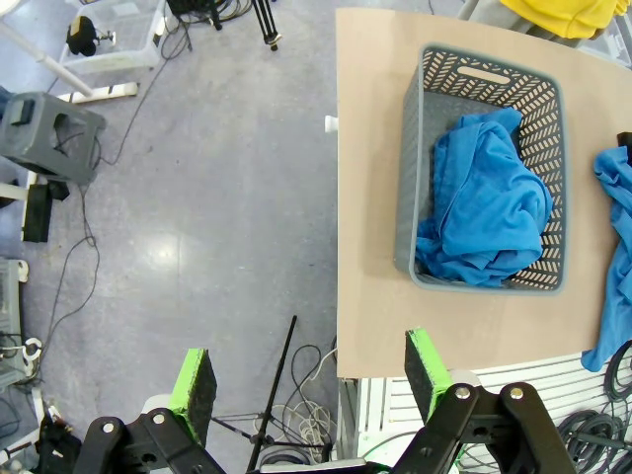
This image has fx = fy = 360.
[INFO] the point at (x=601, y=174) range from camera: 48.3 cm
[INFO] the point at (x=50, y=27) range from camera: 146.2 cm
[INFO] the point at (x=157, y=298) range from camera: 137.3 cm
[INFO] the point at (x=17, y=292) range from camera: 126.0 cm
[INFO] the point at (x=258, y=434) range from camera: 100.1 cm
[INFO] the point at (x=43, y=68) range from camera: 147.1 cm
